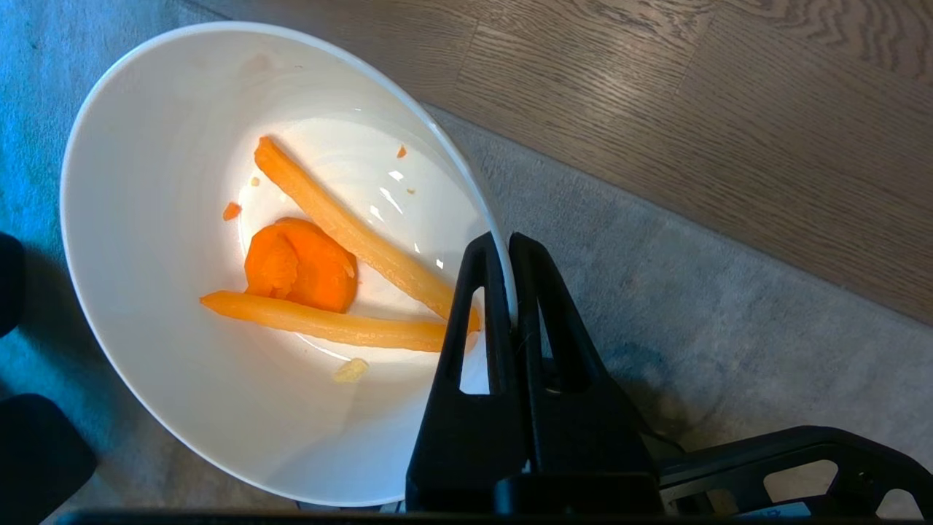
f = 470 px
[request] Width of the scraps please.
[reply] The true width of the scraps is 3.5 cm.
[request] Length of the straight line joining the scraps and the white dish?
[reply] The segment joining the scraps and the white dish has a length of 4.3 cm.
